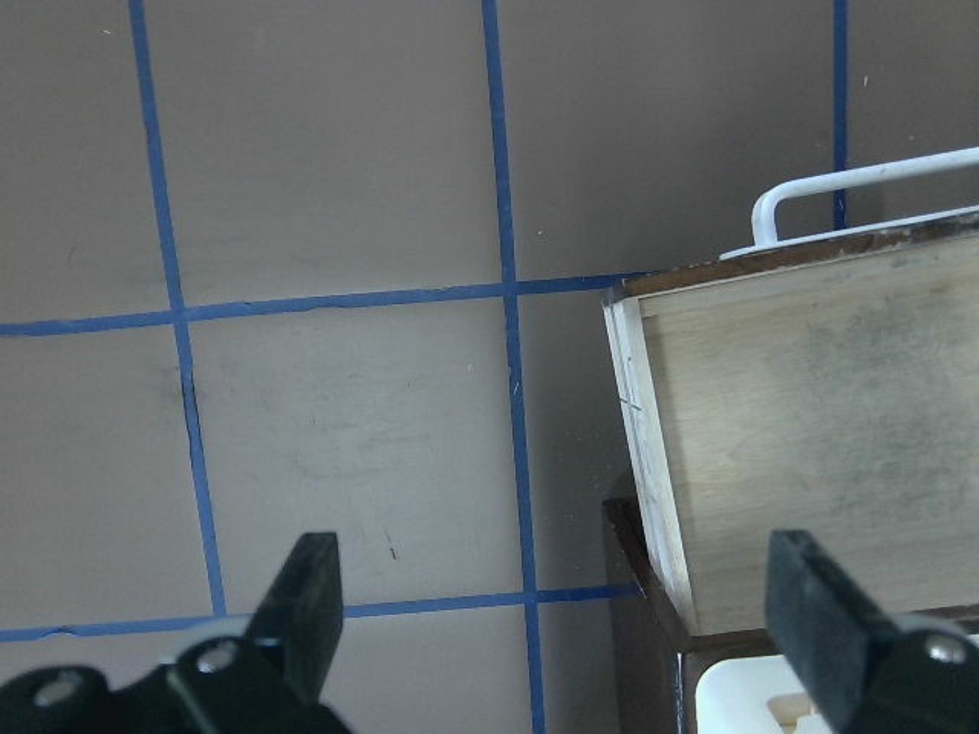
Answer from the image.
Determine whether the drawer at (809, 427) is within 10 centimetres of the end-effector fingertips.
[A] Yes [B] No
-> [B] No
